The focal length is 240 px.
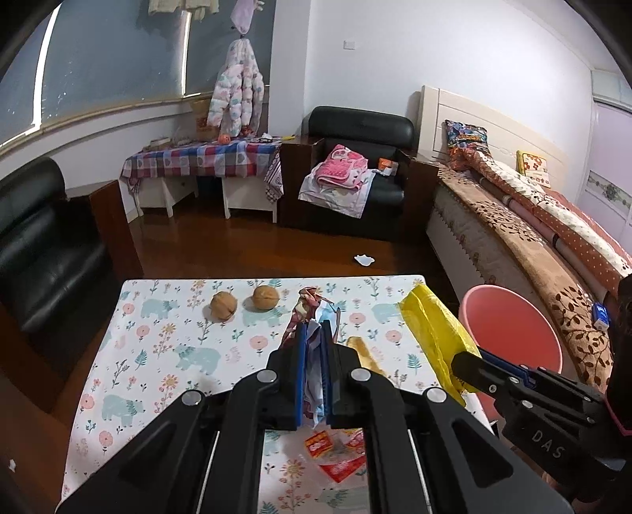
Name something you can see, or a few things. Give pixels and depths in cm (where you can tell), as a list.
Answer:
- white scrap (364, 260): 131.1 cm
- bed (533, 237)
- patterned table (166, 348): 26.5 cm

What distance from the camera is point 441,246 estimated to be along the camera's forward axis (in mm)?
1178

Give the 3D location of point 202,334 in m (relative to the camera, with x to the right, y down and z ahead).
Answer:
(-0.148, 0.087, 0.292)

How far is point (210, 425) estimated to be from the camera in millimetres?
62

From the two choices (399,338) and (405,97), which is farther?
(405,97)

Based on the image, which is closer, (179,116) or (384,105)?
(384,105)

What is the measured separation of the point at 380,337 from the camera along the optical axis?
314mm

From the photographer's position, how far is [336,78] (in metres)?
1.510

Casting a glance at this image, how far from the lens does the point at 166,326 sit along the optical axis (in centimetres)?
29.3

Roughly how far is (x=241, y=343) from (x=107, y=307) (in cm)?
94.8

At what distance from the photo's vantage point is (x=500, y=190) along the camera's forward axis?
957 mm

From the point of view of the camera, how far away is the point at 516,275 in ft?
1.853

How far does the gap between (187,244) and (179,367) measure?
1.329 meters

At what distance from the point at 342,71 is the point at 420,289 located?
2.068 m

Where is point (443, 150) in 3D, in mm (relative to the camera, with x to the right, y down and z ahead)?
(1023, -929, 1564)

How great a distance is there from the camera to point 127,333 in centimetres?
26.9

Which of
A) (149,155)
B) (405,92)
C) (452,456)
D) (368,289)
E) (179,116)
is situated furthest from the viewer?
(179,116)

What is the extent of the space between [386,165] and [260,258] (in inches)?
40.10
